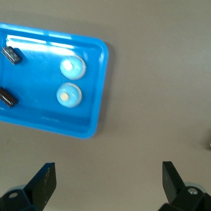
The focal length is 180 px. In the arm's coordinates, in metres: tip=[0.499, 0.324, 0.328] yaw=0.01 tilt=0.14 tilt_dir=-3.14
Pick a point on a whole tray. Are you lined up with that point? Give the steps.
Whole tray: at (92, 126)
Going straight down, the gripper lands at: (132, 107)
Gap right in the picture ~ -0.101 m
Gap up in the picture ~ -0.046 m
Picture right, in the arm's axes = (cos(yaw), sin(yaw)) = (cos(0.01), sin(0.01)) = (1.000, 0.010)
Picture up, in the arm's axes = (-sin(yaw), cos(yaw)) = (-0.010, 1.000)
Move = gap right * picture right + gap up * picture up = -0.101 * (1.000, 0.010) + (-0.046) * (-0.010, 1.000) = (-0.101, -0.047) m
New position = tip + move = (0.499, 0.324) + (-0.101, -0.047) = (0.398, 0.277) m
Distance to move = sqrt((-0.101)**2 + (-0.047)**2) = 0.111 m
Lined up (within 0.02 m)? 0.111 >= 0.02, so no
